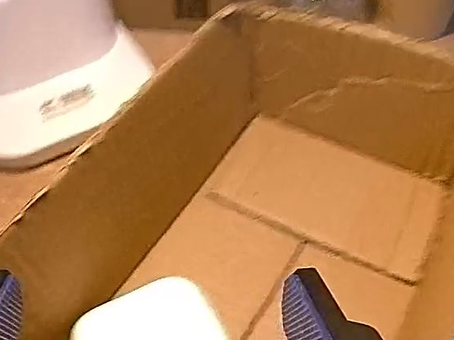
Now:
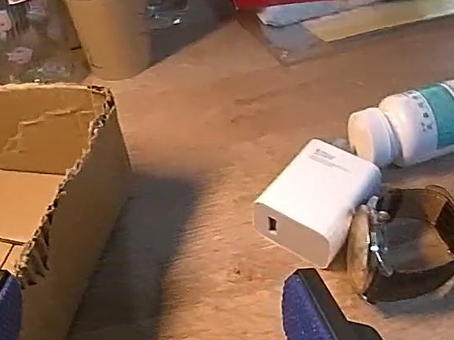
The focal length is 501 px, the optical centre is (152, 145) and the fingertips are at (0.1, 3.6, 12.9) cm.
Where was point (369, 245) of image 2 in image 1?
out of view
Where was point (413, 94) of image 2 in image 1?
out of view
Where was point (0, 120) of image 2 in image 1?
[311, 64]
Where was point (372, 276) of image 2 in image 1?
out of view
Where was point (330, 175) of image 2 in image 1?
out of view
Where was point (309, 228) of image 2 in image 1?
out of view
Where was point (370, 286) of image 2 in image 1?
out of view
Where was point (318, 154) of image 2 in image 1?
out of view
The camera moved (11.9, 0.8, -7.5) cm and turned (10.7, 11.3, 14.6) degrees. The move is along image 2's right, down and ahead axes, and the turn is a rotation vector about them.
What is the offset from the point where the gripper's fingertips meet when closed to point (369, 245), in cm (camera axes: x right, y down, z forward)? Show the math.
Match in image 1: out of view, so can't triangulate
Depth by eye ~ 20.1 cm
Right of the camera ~ 9.5 cm
Down from the camera ~ 4.4 cm
From the fingertips = (right, down, depth) - fingertips = (9.5, 4.4, 20.1) - (0.1, 3.6, 12.9) = (9.4, 0.8, 7.2) cm
Between the fingers? no
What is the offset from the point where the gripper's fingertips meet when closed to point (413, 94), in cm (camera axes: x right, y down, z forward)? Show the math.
Match in image 1: out of view, so can't triangulate
Depth by eye ~ 26.0 cm
Right of the camera ~ 15.0 cm
Down from the camera ~ -2.9 cm
From the fingertips = (right, down, depth) - fingertips = (15.0, -2.9, 26.0) - (0.1, 3.6, 12.9) = (14.9, -6.5, 13.1) cm
Between the fingers? no
